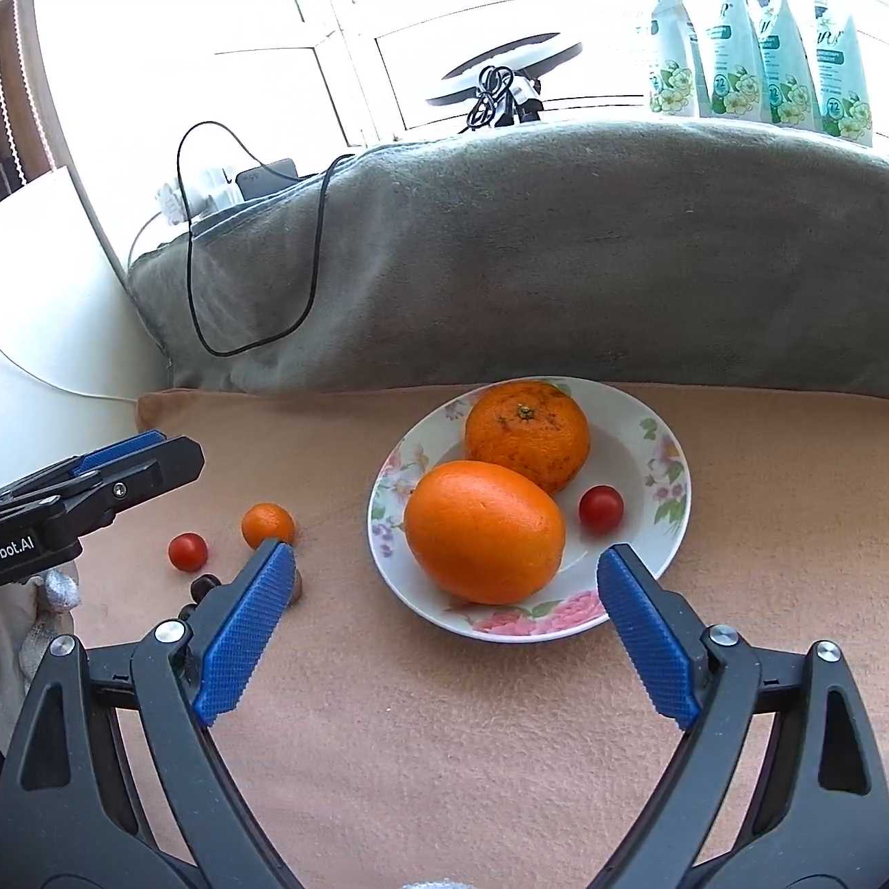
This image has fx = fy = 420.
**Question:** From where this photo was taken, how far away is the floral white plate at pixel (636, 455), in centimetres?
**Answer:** 22.6 cm, roughly.

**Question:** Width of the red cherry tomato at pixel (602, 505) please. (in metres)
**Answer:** That'd be about 0.026 m.

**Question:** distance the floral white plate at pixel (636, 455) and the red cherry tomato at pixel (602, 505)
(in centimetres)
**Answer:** It's about 4.3 cm.

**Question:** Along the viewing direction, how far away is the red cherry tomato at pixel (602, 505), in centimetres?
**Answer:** It's 20.7 cm away.

